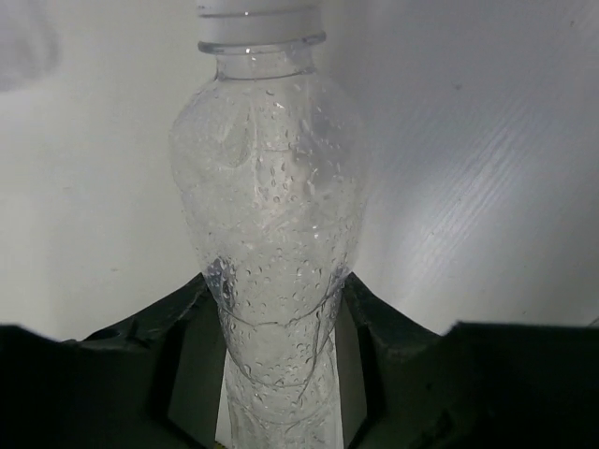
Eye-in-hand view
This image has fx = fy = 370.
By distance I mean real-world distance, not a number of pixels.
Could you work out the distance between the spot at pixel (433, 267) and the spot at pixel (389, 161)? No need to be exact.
68mm
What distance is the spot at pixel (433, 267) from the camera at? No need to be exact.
207mm
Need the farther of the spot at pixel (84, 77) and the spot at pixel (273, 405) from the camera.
the spot at pixel (84, 77)
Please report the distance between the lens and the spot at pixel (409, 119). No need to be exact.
171mm
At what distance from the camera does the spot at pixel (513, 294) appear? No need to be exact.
206mm
